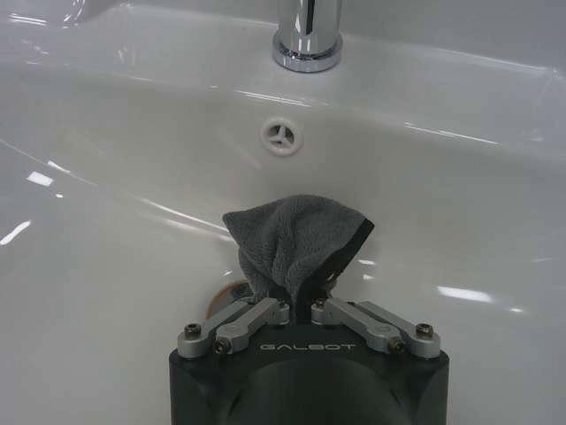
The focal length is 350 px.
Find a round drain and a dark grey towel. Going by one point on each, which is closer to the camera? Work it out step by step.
Round drain: pixel (281, 137), depth ≈ 22.4 cm
Dark grey towel: pixel (297, 239), depth ≈ 20.3 cm
Comparison: 20.3 < 22.4
Closer: dark grey towel
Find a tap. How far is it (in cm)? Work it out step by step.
Position in the image: (307, 39)
Opposite edges: (274, 36), (340, 36)
Size in the image = 340 − 274 = 66 px
Physical size ≈ 4.4 cm
Distance = focal length × physical size ÷ size in the image = 350 × 4.4 ÷ 66 = 23.3 cm
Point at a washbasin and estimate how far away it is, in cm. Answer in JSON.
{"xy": [133, 127], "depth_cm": 25.2}
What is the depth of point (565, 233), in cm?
21.0
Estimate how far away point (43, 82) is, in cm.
24.5
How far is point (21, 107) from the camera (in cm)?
26.0
